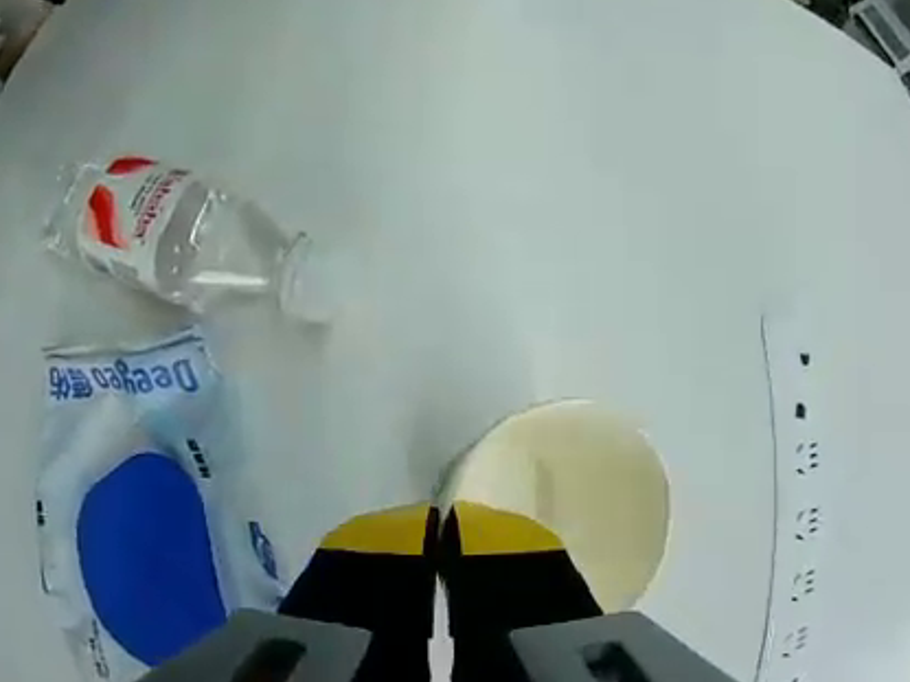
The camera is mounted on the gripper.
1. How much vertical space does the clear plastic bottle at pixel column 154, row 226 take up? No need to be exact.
6 cm
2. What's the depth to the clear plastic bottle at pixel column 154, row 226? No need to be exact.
15 cm
